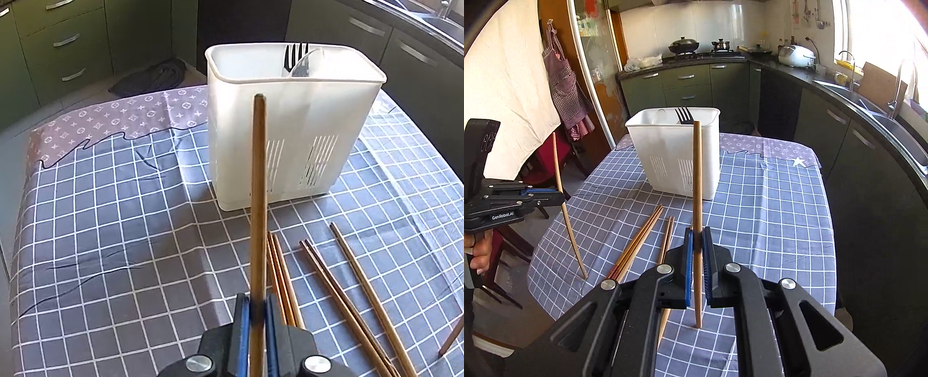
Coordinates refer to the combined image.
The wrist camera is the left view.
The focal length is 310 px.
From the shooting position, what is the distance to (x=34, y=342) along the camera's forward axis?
221 millimetres

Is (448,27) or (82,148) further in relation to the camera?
(448,27)

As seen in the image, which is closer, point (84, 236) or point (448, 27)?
point (84, 236)

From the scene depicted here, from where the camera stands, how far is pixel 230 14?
1.275 meters

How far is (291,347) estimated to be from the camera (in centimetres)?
8.3

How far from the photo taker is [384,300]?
0.876ft

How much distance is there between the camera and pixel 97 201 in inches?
12.94

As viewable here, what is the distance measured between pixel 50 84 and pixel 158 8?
2.413 feet

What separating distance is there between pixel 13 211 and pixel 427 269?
4.900 ft

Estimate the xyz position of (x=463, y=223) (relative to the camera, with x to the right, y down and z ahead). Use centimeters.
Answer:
(31.3, 3.8, 33.7)

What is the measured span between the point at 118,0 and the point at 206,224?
1.600m

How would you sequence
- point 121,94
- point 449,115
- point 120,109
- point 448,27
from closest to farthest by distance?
point 120,109 → point 449,115 → point 448,27 → point 121,94

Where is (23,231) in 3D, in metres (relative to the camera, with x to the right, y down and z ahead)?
(-0.241, 0.041, 0.299)

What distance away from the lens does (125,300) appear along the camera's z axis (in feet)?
0.846

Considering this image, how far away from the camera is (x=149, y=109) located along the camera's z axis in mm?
438

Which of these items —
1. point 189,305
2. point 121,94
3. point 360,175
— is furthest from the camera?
point 121,94

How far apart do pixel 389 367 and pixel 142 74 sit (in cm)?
194.9

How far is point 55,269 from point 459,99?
3.113 feet

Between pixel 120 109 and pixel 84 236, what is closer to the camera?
pixel 84 236

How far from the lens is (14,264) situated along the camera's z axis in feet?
0.927

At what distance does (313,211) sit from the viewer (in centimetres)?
33.3

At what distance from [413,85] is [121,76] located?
1.605 m

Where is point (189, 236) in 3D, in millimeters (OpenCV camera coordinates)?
(-43, 47, 305)
